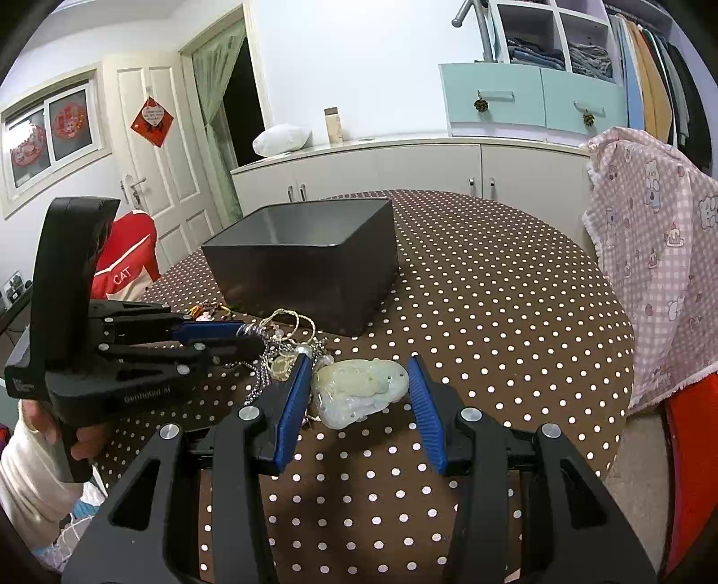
(1) Distance, point (256, 298) to point (263, 232), in centimetres? No need to be exact. Answer in JSON.
Solution: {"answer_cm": 5}
(2) Tell me the distance between point (353, 463) and point (341, 144). In centimetres, please. No need to be exact. Answer in JSON.
Solution: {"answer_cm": 126}
(3) Point (491, 364) and point (170, 419): distance, in centimetres? No need to be exact. Answer in JSON.
Solution: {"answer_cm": 21}
